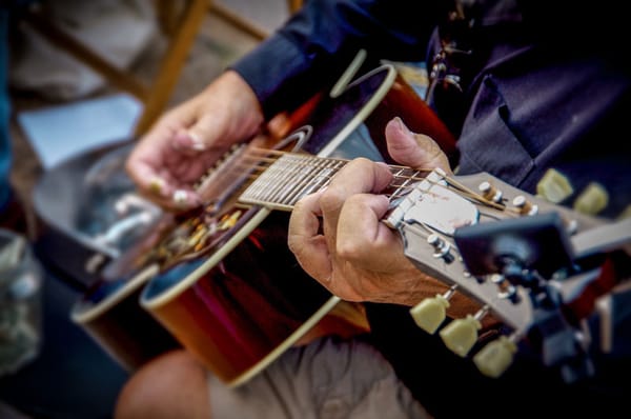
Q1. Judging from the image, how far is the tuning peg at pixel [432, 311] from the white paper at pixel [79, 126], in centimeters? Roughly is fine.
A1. 116 centimeters

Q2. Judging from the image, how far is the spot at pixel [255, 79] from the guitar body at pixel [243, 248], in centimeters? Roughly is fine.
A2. 24 centimeters

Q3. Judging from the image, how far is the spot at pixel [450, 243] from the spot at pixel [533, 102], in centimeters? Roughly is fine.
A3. 15 centimeters

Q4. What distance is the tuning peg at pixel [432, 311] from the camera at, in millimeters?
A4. 556 millimeters

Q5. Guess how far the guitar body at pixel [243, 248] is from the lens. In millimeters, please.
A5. 764 millimeters

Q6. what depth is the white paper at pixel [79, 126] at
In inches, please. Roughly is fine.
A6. 62 inches

